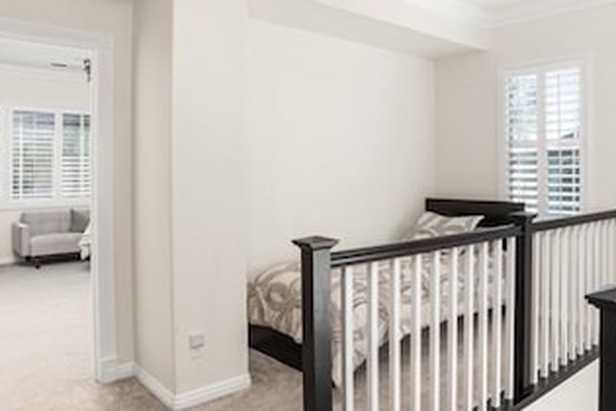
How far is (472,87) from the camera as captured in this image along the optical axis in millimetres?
4896

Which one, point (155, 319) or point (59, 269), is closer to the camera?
point (155, 319)

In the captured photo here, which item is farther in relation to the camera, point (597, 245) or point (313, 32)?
point (313, 32)

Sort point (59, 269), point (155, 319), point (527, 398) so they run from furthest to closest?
point (59, 269) > point (155, 319) > point (527, 398)

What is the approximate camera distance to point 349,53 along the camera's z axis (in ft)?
15.5

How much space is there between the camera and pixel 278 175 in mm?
4420

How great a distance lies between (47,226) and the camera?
8.39m

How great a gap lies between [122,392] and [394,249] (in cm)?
210

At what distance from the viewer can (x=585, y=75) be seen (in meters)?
3.90

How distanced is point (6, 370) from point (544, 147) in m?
4.26

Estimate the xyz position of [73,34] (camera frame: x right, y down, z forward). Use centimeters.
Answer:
(-133, -103, 346)

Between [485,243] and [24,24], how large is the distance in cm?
285

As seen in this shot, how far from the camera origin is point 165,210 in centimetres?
323

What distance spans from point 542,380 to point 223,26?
114 inches

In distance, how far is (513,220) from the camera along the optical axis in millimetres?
2909

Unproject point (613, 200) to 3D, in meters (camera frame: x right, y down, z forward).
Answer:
(2.44, -0.03, 3.77)

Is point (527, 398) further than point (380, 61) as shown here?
No

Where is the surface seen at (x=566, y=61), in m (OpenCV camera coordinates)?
(2.21, -1.23, 4.06)

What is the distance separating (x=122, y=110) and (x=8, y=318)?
2.77m

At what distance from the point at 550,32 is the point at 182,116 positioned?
3.12 m

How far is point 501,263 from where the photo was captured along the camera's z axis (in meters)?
2.87

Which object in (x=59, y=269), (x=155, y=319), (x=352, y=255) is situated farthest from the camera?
(x=59, y=269)

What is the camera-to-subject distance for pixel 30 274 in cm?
752
